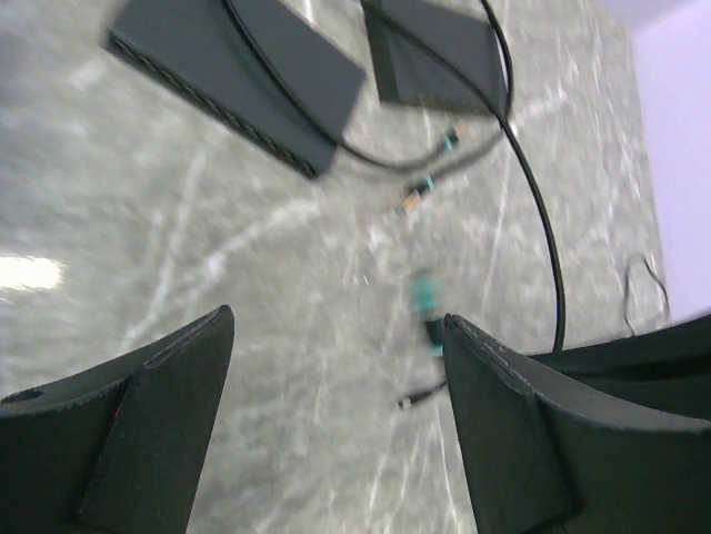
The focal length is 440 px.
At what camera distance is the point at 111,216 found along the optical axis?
25.2 cm

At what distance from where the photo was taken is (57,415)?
0.06 meters

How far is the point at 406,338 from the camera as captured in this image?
1.196 ft

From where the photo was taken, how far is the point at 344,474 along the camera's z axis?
0.32 meters

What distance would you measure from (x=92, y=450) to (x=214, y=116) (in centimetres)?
26.6

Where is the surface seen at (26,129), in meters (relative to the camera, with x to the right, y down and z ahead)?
(-0.179, -0.076, 0.234)

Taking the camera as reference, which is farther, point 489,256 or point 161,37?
point 489,256

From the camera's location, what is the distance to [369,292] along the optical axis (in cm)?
34.9

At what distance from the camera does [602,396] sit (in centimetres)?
8.1

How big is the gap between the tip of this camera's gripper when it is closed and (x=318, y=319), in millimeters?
173

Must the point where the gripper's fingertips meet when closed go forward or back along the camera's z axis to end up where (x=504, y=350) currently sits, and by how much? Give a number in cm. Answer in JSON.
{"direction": "back", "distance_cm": 4.1}

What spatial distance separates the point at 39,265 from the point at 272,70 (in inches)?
7.24

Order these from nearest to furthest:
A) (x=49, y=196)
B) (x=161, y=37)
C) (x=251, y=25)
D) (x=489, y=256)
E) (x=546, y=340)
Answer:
1. (x=49, y=196)
2. (x=161, y=37)
3. (x=251, y=25)
4. (x=489, y=256)
5. (x=546, y=340)

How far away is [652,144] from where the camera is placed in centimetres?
72.2

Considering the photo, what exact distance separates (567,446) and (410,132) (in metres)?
0.37

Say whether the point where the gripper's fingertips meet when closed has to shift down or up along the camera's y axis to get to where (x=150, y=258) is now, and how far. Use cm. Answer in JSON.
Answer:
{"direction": "up", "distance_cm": 2.4}

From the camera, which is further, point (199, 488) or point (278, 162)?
point (278, 162)

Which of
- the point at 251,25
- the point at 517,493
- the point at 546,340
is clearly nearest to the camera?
the point at 517,493

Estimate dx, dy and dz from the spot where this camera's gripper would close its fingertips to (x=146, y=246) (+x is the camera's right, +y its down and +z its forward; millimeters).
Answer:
(-119, -32, 111)

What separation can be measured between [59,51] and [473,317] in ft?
1.22

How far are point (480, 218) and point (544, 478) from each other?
1.288 ft

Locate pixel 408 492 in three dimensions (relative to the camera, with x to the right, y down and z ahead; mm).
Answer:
(43, 177, 345)

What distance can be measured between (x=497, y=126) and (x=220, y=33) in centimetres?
31.5

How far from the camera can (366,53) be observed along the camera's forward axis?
383 millimetres

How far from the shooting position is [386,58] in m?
0.37

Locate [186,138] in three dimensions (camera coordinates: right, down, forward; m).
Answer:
(-0.110, -0.086, 0.283)

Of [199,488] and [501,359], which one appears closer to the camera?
[501,359]
